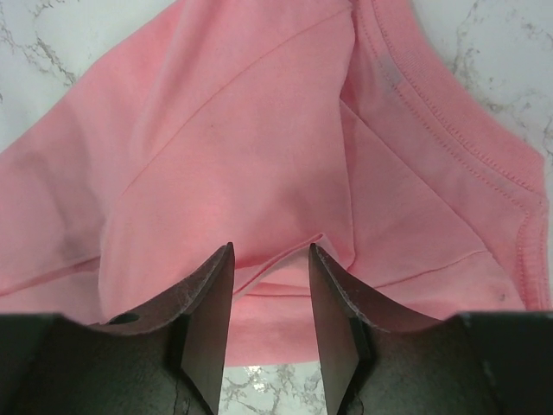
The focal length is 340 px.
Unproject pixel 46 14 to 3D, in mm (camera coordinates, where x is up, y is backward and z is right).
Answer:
(150, -259, -177)

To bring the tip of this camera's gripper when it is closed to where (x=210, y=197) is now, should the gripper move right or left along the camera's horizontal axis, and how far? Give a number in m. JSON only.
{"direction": "left", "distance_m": 0.038}

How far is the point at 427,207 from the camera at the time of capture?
162 millimetres

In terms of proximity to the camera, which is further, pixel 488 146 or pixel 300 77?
pixel 300 77

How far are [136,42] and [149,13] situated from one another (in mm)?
21

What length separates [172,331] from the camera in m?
0.064

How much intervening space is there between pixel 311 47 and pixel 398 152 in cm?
7.1

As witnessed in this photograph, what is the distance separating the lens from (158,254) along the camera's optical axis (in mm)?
224

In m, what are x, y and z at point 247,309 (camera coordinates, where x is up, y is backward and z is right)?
(-0.061, -0.206, -0.017)

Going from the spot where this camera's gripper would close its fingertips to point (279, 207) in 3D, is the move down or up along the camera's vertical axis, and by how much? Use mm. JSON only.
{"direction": "up", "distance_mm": 21}

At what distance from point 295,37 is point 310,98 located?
0.112 ft

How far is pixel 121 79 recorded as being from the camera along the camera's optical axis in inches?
8.65

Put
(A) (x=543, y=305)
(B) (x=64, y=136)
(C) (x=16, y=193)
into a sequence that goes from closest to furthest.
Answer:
1. (A) (x=543, y=305)
2. (B) (x=64, y=136)
3. (C) (x=16, y=193)

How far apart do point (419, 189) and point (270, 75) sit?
100mm

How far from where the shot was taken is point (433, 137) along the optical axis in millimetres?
157

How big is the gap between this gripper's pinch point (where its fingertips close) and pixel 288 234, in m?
0.041

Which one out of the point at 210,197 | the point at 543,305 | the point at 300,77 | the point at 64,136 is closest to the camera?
the point at 543,305

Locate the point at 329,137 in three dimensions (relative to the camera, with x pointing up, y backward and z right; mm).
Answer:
(36, -174, 28)

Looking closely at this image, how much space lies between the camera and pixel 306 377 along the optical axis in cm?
20.3

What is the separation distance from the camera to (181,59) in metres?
0.204

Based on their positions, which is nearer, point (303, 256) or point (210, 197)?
point (303, 256)

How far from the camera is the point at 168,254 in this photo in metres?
0.222

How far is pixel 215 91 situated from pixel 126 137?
7.5 cm

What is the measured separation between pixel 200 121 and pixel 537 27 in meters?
0.168

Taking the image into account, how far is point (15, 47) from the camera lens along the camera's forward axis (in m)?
0.280

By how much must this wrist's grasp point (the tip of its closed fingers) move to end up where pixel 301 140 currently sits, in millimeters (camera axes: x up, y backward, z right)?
(57, -31, 16)
